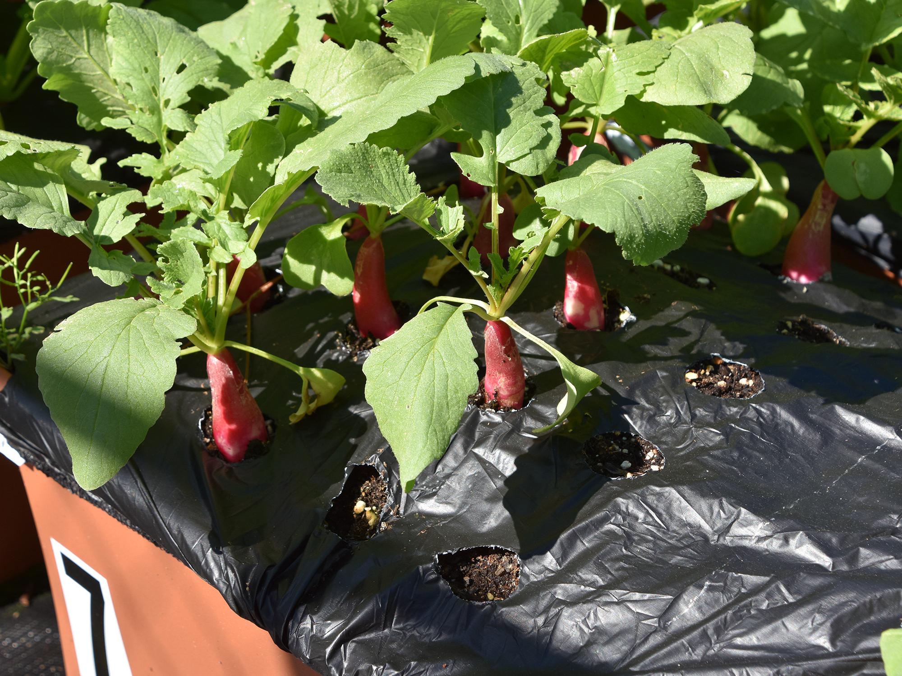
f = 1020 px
1. How wide does the red radish root at x=232, y=407 measure?
About 2.3cm
2. Could you work out the distance between the red radish root at x=232, y=407 and the planting hole in plastic at x=622, y=455?
About 20.2cm
3. longest dimension the green stem at x=253, y=246
About 10.0cm
4. In the real world, how long is the planting hole in plastic at x=622, y=455?
About 4.1cm
